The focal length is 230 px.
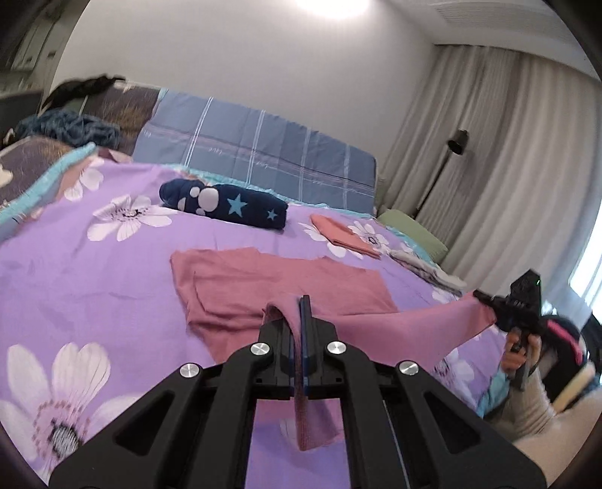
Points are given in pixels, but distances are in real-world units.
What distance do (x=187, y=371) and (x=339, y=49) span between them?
1802 mm

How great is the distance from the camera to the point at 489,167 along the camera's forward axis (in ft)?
3.374

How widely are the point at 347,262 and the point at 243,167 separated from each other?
742 mm

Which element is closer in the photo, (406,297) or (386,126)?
(406,297)

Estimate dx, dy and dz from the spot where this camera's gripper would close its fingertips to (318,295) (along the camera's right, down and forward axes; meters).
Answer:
(0.037, 0.062, 0.301)

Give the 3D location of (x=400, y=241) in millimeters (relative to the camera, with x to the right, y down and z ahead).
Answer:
(515, -13, 1096)

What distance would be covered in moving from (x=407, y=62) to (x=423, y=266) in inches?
70.42

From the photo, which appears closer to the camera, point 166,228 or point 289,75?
point 166,228

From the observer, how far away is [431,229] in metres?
1.378

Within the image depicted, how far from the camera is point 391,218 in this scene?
148.6 cm

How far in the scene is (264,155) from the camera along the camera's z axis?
1.136m

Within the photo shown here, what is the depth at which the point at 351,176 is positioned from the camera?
1.434 m

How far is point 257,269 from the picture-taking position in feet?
1.395

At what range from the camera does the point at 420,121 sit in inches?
59.27

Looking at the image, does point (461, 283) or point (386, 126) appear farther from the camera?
point (386, 126)

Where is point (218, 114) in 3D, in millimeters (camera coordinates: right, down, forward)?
(-416, -675, 1017)

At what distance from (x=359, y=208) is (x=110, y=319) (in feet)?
4.633

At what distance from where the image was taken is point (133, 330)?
0.214 metres

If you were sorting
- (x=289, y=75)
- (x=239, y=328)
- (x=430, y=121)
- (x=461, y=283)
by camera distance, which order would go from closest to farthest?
(x=239, y=328)
(x=461, y=283)
(x=289, y=75)
(x=430, y=121)

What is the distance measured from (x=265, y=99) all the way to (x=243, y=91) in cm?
14.7

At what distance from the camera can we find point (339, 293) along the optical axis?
46.4 cm

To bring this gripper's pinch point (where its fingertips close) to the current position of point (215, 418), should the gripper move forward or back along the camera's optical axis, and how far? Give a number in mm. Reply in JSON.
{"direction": "back", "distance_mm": 86}

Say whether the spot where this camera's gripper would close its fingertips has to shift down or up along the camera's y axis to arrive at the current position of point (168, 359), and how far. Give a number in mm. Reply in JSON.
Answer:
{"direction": "down", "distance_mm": 95}

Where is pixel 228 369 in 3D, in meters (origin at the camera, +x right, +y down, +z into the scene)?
(-0.023, 0.041, 0.065)

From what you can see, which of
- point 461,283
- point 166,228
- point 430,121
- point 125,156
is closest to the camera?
point 166,228

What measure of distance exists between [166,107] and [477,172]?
181.4 cm

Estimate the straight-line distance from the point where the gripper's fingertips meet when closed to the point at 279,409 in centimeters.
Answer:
17.3
